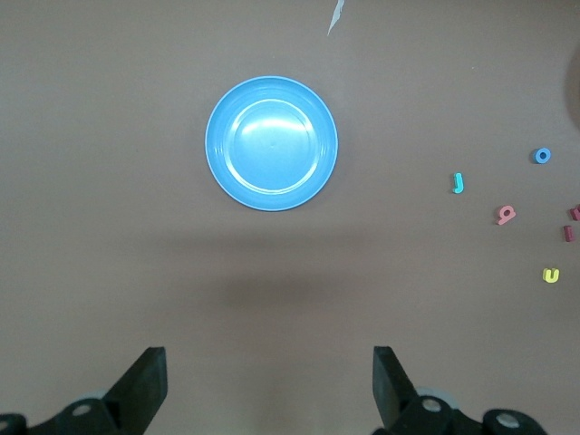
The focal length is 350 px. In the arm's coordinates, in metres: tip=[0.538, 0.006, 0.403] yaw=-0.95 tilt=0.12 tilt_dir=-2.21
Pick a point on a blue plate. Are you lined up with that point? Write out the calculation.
Blue plate: pixel (270, 133)
Spot straight below the gripper: (276, 210)
Gap right in the image ≈ -0.006 m
Gap up in the image ≈ 0.117 m
Image right, in the arm's axes = (cos(yaw), sin(yaw)) = (cos(-0.95), sin(-0.95)) = (0.582, -0.813)
Image up, in the arm's axes = (-sin(yaw), cos(yaw)) = (0.813, 0.582)
Move = gap right · image right + gap up · image up = -0.006 · (0.582, -0.813) + 0.117 · (0.813, 0.582) = (0.092, 0.073) m
Goal = tip + move = (0.538, 0.006) + (0.092, 0.073) = (0.630, 0.079) m
Distance to move = √(0.092² + 0.073²) = 0.117 m
Lined up (within 0.02 m)? 0.117 ≥ 0.02, so no
